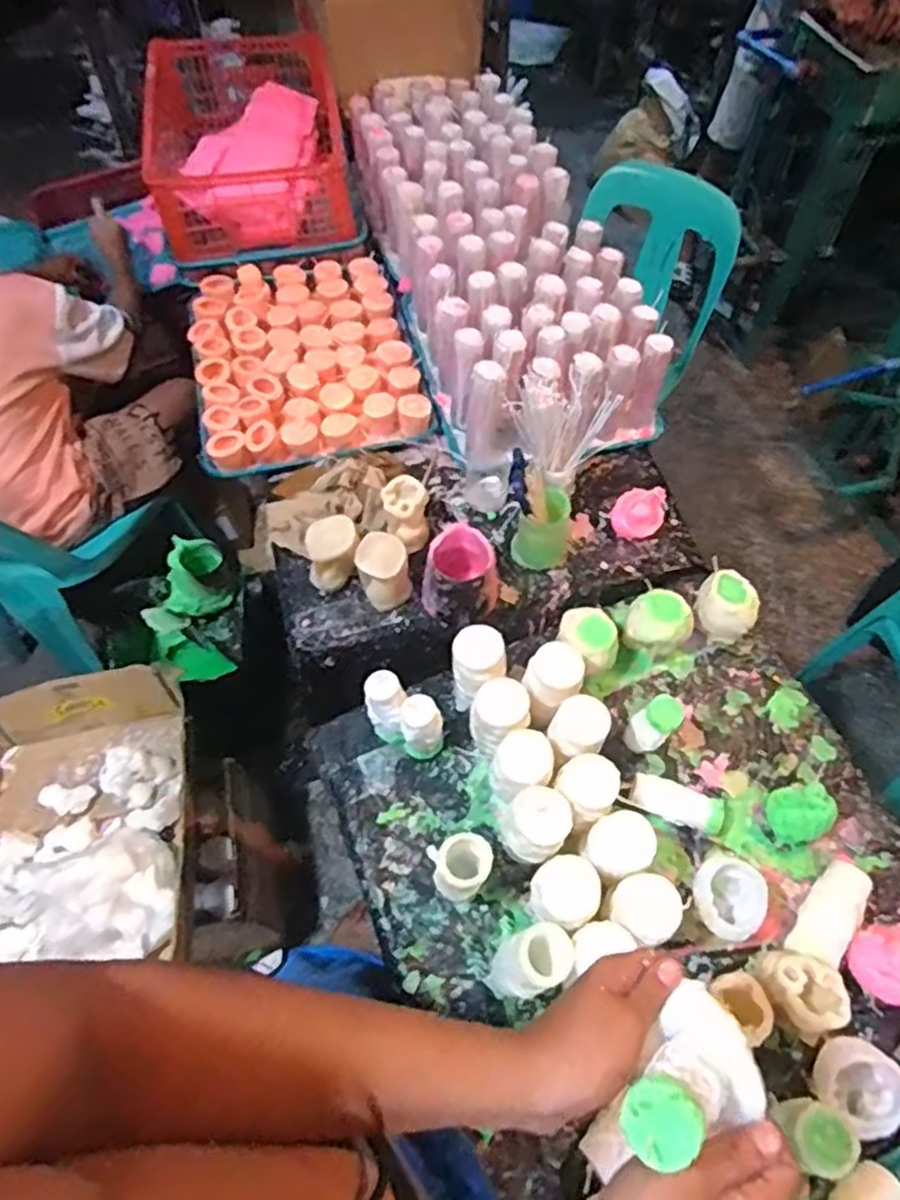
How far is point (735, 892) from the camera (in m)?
0.724
